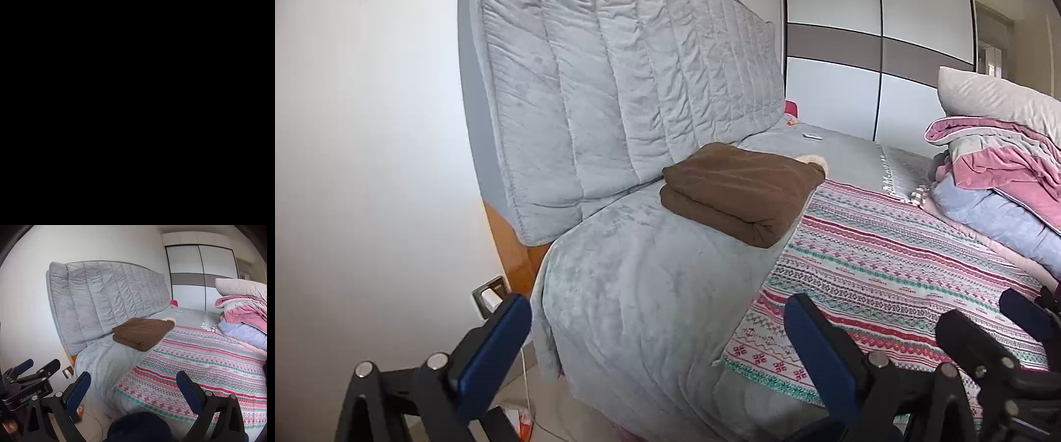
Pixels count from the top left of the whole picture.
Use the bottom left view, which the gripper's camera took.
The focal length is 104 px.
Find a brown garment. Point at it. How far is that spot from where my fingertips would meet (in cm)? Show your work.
Where the fingertips would meet: pixel (135, 369), depth ~ 12.9 cm
Brown garment: pixel (143, 333), depth ~ 61.4 cm
Forward = object depth - fingertip depth = 61.4 - 12.9 = 48.5 cm
Right of the fingertips ~ 5.4 cm
Down from the fingertips ~ -8.2 cm
Straight-line distance = sqrt(forward**2 + right**2 + down**2) = sqrt(48.5**2 + 5.4**2 + (-8.2)**2) = 49.5 cm
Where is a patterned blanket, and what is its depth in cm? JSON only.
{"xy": [200, 358], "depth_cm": 43.1}
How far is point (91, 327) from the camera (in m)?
0.610
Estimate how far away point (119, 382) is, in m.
0.395
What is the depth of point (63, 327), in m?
0.475
